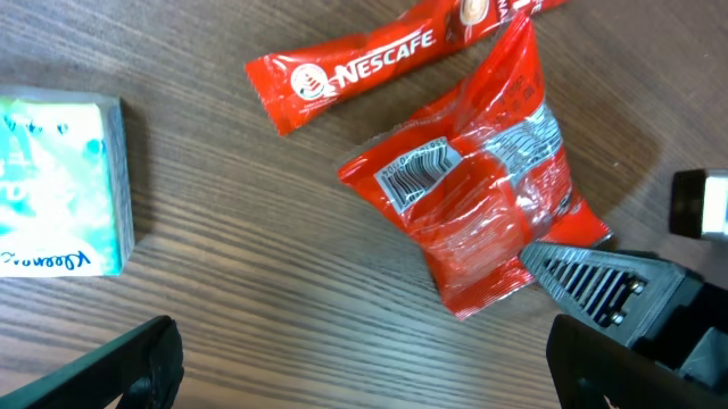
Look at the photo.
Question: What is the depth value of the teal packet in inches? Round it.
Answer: ~6 inches

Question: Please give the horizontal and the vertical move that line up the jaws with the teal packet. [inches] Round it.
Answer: 5 inches left / 0 inches up

